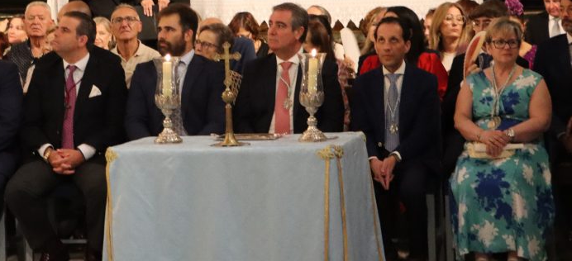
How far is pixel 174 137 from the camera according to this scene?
6.39m

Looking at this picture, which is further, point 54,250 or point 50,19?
point 50,19

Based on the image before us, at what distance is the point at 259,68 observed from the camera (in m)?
7.20

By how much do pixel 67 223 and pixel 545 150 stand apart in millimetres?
2759

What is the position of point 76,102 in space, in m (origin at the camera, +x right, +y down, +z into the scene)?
(-1.14, -0.15, 7.40)

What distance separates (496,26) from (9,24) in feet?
14.6

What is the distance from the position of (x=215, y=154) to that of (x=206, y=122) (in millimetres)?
1349

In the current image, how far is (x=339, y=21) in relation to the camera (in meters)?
10.8

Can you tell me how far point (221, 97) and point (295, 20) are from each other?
55 centimetres

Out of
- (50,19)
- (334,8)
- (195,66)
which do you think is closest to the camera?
(195,66)

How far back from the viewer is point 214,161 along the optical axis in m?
6.09

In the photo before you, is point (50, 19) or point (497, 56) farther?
point (50, 19)

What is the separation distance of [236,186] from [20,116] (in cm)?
185

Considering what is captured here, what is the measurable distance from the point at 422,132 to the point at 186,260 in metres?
1.61

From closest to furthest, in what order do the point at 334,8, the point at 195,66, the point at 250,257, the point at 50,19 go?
the point at 250,257 < the point at 195,66 < the point at 50,19 < the point at 334,8

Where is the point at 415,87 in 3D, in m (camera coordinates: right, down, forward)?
(0.67, -0.23, 7.16)

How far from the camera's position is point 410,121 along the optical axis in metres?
7.17

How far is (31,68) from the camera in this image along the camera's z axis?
7.77m

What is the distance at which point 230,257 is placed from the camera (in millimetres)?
6152

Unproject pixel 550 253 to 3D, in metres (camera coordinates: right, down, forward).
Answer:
(1.34, 0.62, 7.06)

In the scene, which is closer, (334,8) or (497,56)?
(497,56)

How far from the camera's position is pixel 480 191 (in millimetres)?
6848

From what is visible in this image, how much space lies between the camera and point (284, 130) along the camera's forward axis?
7123 mm
